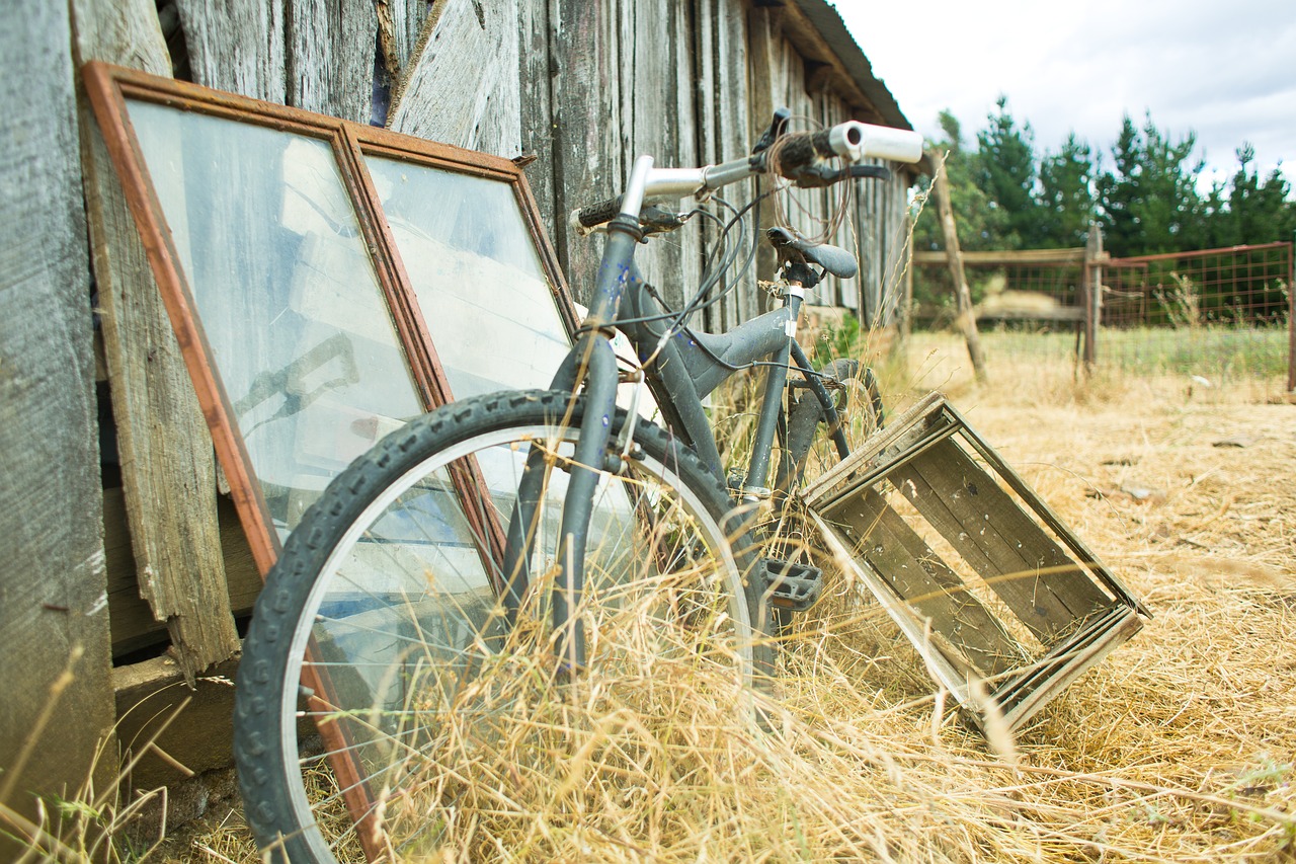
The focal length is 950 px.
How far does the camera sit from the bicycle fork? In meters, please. 1.082 m
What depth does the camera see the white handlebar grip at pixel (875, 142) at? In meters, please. 1.105 m
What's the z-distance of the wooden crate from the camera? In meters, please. 1.593 m
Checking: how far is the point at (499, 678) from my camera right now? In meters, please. 1.032 m
